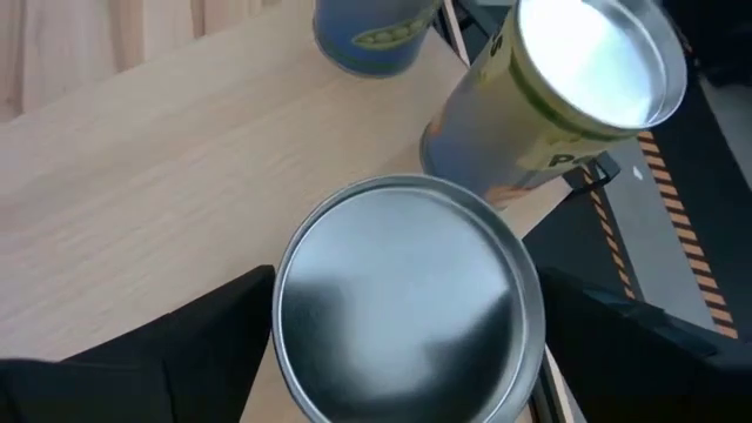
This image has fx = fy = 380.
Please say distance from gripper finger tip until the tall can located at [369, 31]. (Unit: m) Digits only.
0.138

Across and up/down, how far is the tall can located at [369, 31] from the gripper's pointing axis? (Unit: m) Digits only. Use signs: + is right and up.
[-0.013, 0.075]

